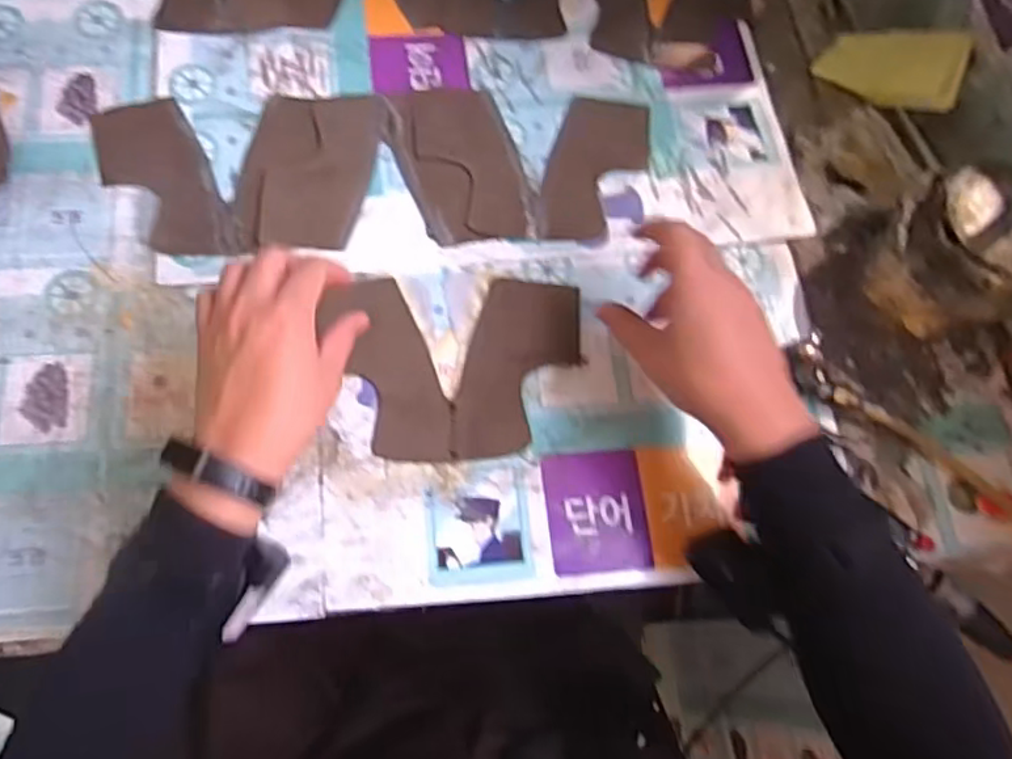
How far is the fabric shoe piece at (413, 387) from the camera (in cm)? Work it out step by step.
Edges: (318, 331), (579, 331)
Real size ≈ 19.4 cm
Apparent size = 579 − 318 = 261 px
Focal length ≈ 740 px
Depth = focal length × real size ÷ apparent size = 740 × 19.4 ÷ 261 = 55.0 cm
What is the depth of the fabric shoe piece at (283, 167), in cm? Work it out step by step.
Edges: (91, 129), (391, 125)
Real size ≈ 23.8 cm
Apparent size = √((391 − 91)² + (129 − 125)²) = 300 px
Depth = focal length × real size ÷ apparent size = 740 × 23.8 ÷ 300 = 58.7 cm
